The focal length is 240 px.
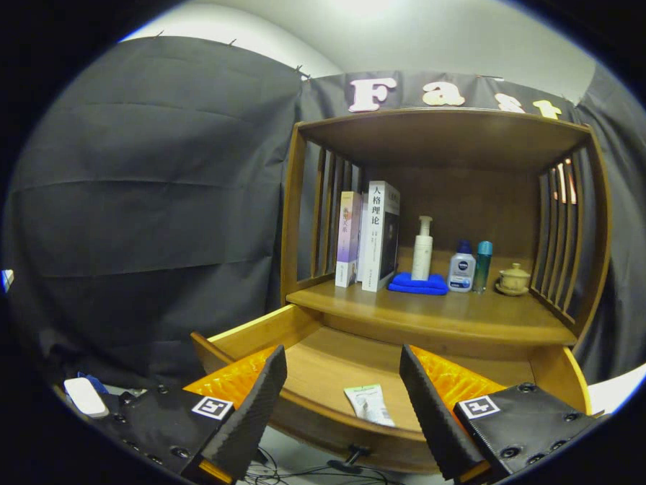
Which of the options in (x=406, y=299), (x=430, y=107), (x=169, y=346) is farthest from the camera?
(x=169, y=346)

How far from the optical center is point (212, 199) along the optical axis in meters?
0.859

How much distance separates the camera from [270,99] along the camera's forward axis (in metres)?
1.030

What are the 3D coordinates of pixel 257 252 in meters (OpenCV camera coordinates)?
(-0.276, 0.048, 0.971)

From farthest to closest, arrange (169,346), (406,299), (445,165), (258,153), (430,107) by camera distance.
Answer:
(258,153) → (169,346) → (445,165) → (406,299) → (430,107)

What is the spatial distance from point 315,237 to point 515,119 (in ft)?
1.581

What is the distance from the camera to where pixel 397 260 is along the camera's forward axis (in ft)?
2.135

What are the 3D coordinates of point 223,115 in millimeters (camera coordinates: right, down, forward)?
(-456, -645, 830)

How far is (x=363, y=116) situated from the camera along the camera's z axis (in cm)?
35.9

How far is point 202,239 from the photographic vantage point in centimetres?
83.0

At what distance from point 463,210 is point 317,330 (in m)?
0.518

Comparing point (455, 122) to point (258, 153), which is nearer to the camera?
point (455, 122)

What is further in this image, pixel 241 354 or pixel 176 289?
pixel 176 289

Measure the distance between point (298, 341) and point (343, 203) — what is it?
0.351 metres

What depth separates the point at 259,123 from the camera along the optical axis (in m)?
1.000

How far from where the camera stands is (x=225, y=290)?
0.895 m

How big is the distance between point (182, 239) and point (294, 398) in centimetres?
79.2

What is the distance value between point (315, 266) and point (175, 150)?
28.69 inches

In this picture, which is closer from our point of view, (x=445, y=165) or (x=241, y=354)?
(x=241, y=354)

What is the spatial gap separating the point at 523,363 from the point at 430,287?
0.290 metres

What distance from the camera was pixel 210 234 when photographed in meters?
0.861

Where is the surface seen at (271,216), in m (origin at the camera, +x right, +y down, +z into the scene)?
(-0.224, -0.131, 0.999)

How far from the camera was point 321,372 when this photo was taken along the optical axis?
1.108 feet
